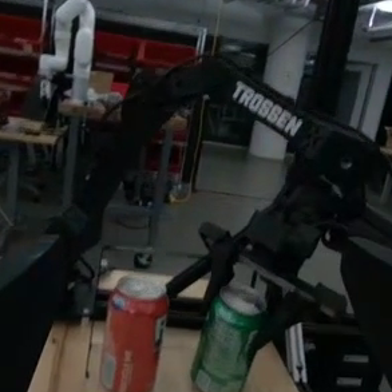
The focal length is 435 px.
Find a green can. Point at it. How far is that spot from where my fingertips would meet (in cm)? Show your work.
Where the fingertips would meet: pixel (208, 259), depth: about 11.0 cm
Green can: pixel (227, 340), depth: about 46.9 cm
Forward = object depth - fingertip depth = 46.9 - 11.0 = 35.9 cm
Right of the fingertips: about 5.4 cm
Down from the fingertips: about 15.1 cm
Distance = sqrt(forward^2 + right^2 + down^2) = sqrt(35.9^2 + 5.4^2 + 15.1^2) = 39.3 cm
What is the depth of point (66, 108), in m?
2.67
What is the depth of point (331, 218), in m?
0.50
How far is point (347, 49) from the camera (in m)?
0.62
